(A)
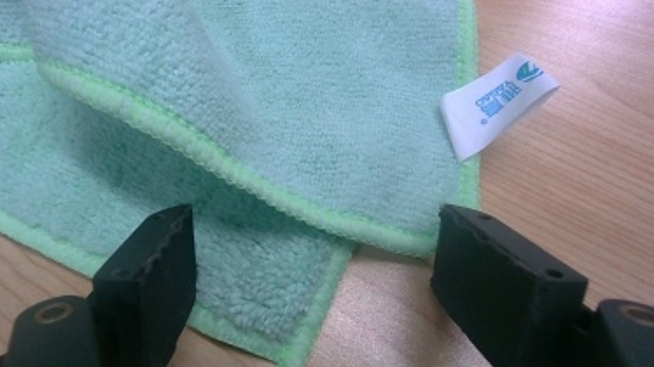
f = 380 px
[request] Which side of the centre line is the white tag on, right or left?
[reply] right
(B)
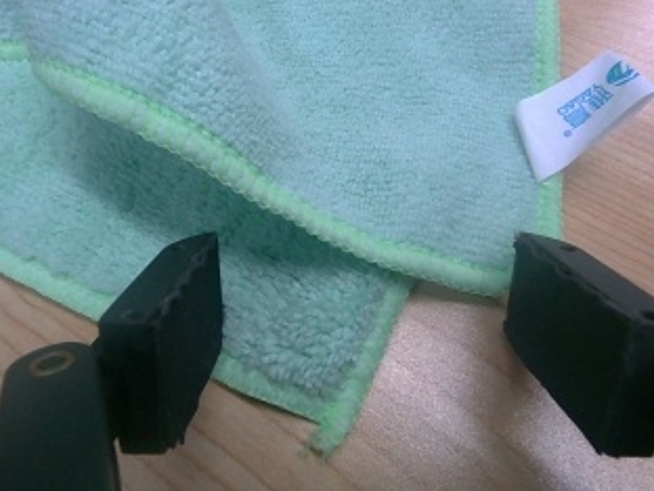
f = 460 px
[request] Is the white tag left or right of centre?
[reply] right
